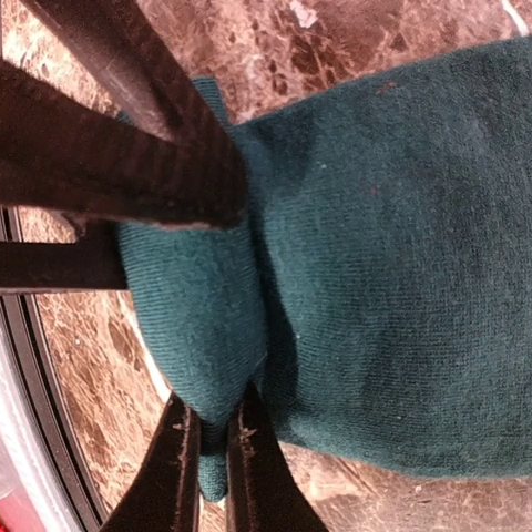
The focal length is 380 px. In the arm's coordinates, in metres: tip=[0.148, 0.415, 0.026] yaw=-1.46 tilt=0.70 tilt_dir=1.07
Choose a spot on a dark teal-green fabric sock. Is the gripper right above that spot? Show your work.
Dark teal-green fabric sock: at (392, 288)
Going straight down, the gripper lands at: (215, 402)
Error right in the picture ~ 0.031 m
Error up in the picture ~ 0.029 m
Picture right, in the arm's axes = (cos(yaw), sin(yaw)) = (cos(-1.46), sin(-1.46)) = (0.111, -0.994)
Picture up, in the arm's axes = (-sin(yaw), cos(yaw)) = (0.994, 0.111)
Move = error right * picture right + error up * picture up = 0.031 * (0.111, -0.994) + 0.029 * (0.994, 0.111) = (0.032, -0.028) m
Target = tip + move = (0.148, 0.415) + (0.032, -0.028) = (0.180, 0.387) m
Distance to move = sqrt(0.032**2 + (-0.028)**2) = 0.043 m
Lined up (within 0.02 m)? 0.043 >= 0.02, so no
